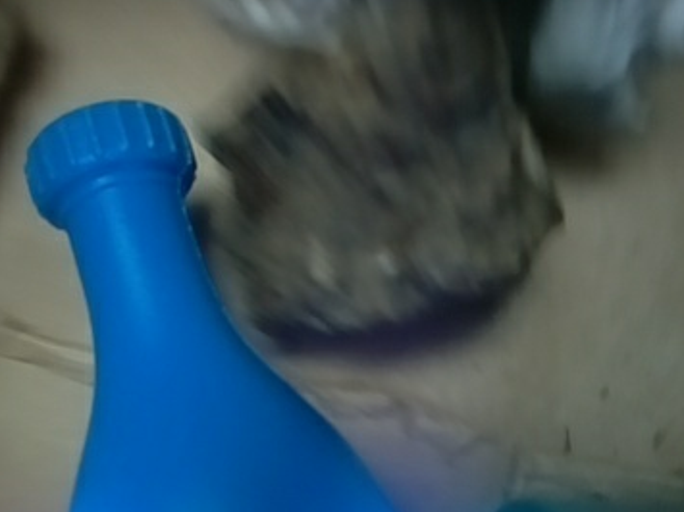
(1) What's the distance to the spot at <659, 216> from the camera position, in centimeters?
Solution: Roughly 9.3 cm.
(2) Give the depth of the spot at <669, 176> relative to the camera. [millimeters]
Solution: Roughly 93 mm.
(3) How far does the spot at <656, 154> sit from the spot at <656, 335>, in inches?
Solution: Roughly 1.0 in.
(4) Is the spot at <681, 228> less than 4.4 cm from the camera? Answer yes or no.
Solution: No.
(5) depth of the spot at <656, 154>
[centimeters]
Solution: Roughly 9.3 cm.
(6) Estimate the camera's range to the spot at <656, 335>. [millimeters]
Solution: Roughly 91 mm.
